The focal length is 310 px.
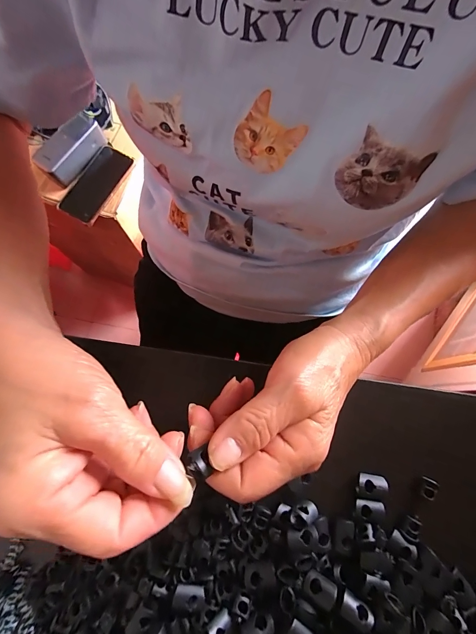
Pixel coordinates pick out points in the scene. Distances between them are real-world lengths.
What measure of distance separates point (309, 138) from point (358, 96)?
0.114 ft

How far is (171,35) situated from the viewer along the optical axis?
18.3cm

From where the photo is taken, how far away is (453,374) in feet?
2.237

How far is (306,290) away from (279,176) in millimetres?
148

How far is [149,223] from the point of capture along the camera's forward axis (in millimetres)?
378

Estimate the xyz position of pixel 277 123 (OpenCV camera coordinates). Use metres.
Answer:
(0.025, -0.126, 0.202)

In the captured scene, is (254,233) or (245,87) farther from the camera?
(254,233)

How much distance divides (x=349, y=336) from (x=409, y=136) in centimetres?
11.9

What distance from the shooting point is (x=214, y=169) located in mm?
230

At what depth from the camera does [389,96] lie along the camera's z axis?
17.1cm

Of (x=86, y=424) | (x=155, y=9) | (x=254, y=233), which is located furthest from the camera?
(x=254, y=233)

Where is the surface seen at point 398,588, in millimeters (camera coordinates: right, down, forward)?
(101, 171, 196)

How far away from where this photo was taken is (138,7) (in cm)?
17.6

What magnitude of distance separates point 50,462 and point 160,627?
0.483ft

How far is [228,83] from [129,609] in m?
0.341

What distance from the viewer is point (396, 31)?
160mm

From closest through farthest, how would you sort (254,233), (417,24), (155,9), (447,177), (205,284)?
(417,24)
(155,9)
(447,177)
(254,233)
(205,284)

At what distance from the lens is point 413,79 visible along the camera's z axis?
164 mm

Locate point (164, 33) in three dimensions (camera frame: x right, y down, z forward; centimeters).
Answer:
(-4.3, -16.7, 18.3)

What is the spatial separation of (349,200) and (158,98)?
14.4 centimetres

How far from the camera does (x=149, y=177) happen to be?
1.222 ft

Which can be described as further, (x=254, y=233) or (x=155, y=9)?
(x=254, y=233)

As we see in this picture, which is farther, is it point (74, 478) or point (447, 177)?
point (447, 177)
